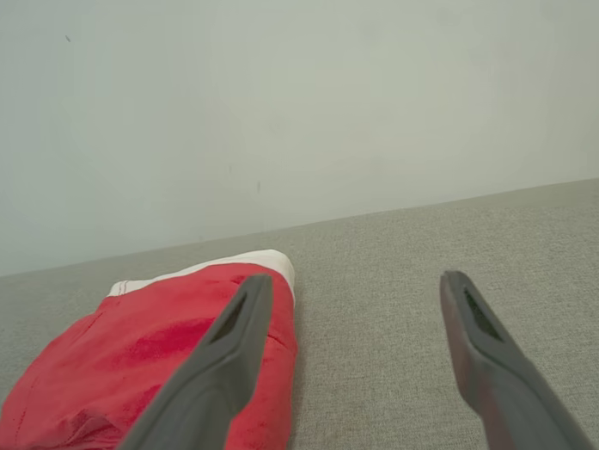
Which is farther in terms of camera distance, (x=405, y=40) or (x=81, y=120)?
(x=81, y=120)

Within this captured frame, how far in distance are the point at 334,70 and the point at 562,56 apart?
302 mm

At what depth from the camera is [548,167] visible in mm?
578

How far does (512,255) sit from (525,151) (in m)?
0.331

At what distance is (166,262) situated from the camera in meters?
0.472

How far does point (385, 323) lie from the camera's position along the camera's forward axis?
0.279 meters

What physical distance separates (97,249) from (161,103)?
0.279 metres

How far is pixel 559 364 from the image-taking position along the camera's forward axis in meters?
0.211

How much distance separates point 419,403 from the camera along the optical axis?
0.215 m

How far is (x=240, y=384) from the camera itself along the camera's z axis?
85 mm

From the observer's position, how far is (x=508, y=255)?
31.6cm

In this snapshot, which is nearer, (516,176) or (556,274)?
(556,274)

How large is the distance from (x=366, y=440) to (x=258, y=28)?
20.76 inches

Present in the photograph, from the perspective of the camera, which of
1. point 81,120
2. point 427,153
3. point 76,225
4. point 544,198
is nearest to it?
point 544,198

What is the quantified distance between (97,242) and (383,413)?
0.651 m

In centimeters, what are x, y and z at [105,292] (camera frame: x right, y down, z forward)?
(-18.7, 6.7, 43.6)

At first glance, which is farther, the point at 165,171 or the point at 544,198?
the point at 165,171

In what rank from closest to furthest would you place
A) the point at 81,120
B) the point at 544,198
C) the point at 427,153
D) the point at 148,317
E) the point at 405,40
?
the point at 148,317
the point at 544,198
the point at 405,40
the point at 427,153
the point at 81,120

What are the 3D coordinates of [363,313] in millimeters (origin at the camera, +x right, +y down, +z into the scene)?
(46, 64, 296)

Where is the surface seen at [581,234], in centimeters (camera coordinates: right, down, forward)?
(23.7, 0.6, 32.0)

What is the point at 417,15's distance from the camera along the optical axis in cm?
53.9

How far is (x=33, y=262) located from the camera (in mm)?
779

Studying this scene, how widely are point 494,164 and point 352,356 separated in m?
0.452
